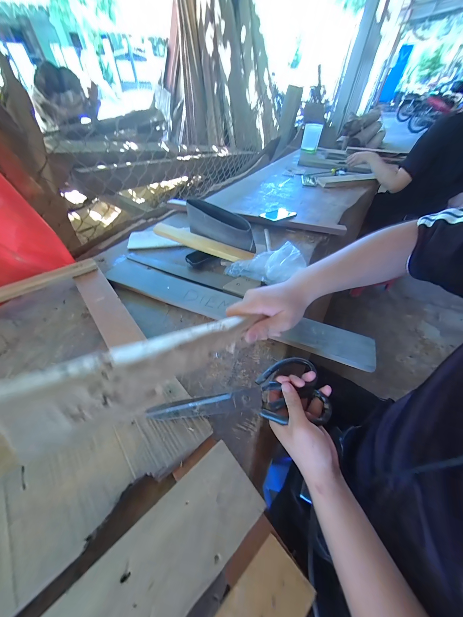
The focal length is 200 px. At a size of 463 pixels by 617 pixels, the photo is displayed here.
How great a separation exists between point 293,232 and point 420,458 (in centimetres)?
69.8

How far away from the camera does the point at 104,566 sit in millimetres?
200

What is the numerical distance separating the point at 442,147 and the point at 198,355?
4.717 feet

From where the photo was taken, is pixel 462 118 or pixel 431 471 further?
pixel 462 118

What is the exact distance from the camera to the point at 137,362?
0.575ft

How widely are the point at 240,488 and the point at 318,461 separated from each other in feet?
0.34

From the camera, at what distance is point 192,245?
60.1cm

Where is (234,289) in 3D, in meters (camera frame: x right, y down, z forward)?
(0.009, -0.047, 0.509)

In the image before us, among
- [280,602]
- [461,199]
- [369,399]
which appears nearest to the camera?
[280,602]

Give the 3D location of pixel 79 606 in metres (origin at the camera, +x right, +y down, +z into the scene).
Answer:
(-0.138, 0.270, 0.184)

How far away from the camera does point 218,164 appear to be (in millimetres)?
1306

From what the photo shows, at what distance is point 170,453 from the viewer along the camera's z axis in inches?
10.48

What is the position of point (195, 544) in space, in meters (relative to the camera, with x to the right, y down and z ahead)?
(-0.038, 0.249, 0.214)

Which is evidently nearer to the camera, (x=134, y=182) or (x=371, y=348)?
(x=371, y=348)

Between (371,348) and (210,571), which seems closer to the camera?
(210,571)

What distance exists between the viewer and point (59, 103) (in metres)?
1.76

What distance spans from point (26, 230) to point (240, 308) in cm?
65.6

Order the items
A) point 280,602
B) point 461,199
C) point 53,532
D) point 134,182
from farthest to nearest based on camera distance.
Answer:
point 134,182
point 461,199
point 53,532
point 280,602

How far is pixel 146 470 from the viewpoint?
25.5cm

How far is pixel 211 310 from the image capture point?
0.46 meters

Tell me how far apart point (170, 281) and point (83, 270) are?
0.22 metres

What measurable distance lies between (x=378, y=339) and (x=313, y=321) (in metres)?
1.17

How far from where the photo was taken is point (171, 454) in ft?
0.87
